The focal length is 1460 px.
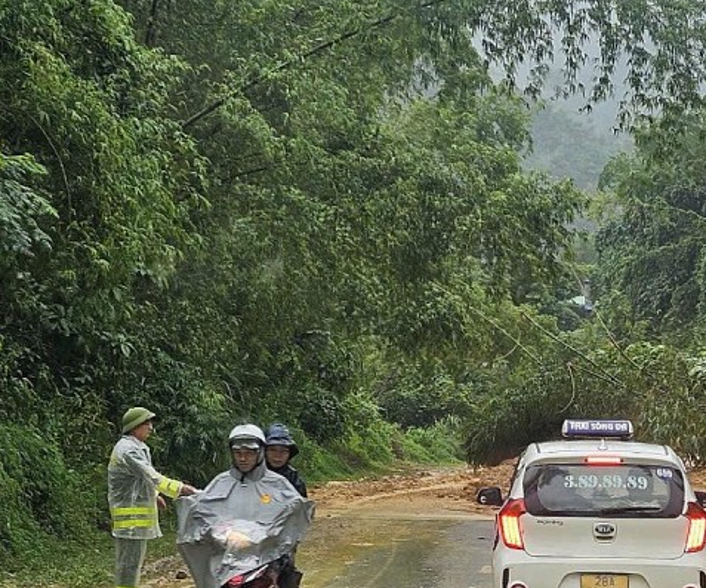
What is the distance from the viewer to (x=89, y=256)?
17.0 metres

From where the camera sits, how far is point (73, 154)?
16.8 m

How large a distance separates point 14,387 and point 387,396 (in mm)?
34183

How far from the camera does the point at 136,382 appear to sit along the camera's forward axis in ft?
72.3

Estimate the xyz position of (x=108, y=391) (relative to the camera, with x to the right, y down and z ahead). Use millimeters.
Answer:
(-3651, 1461, 21846)

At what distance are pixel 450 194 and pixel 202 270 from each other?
13.3 feet

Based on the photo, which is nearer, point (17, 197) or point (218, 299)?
point (17, 197)

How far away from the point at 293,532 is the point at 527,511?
2.61 meters

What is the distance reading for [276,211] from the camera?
72.2ft

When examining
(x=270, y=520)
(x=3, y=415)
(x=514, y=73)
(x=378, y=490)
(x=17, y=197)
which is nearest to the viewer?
(x=270, y=520)

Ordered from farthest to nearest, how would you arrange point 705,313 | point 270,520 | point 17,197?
point 705,313 > point 17,197 > point 270,520

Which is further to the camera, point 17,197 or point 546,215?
point 546,215

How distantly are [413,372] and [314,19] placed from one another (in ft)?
41.2

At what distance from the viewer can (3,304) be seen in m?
19.6

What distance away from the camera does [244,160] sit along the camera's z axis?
22071 millimetres

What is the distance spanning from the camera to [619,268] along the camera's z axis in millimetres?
48812

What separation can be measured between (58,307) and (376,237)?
512 cm

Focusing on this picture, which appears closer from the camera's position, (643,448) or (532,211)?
(643,448)

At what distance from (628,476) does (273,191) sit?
11638 millimetres

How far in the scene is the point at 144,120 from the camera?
17598mm

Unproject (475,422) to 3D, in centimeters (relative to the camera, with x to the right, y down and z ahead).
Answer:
(290, 304, 3431)

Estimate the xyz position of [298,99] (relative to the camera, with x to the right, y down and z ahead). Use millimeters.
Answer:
(-813, -2879, 21916)

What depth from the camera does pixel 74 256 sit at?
17118mm
